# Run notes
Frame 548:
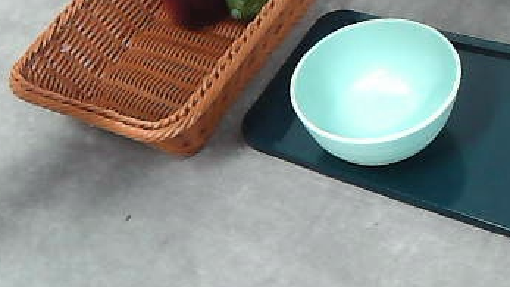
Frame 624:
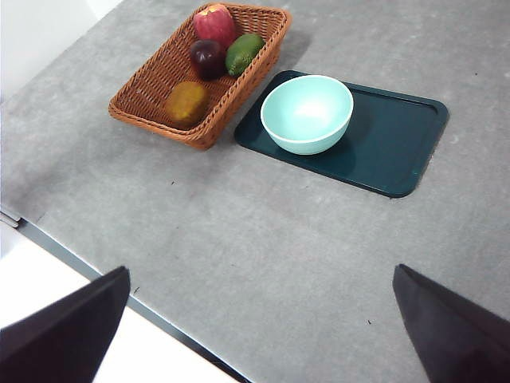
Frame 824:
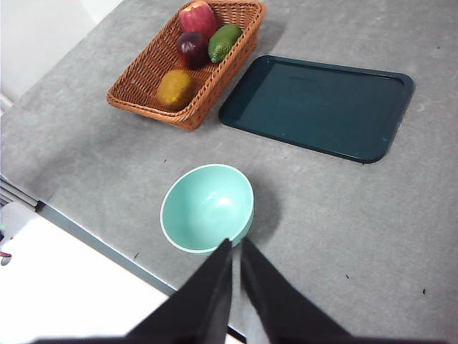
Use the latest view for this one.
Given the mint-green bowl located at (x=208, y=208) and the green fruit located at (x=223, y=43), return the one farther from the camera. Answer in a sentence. Between the mint-green bowl located at (x=208, y=208) and the green fruit located at (x=223, y=43), the object deeper in the scene is the green fruit.
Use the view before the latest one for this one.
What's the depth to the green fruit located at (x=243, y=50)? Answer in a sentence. The distance from the camera to the green fruit located at (x=243, y=50) is 56.1 centimeters.
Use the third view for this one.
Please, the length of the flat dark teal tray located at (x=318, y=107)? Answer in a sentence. In the real world, the longest dimension of the flat dark teal tray located at (x=318, y=107) is about 26.8 centimeters.
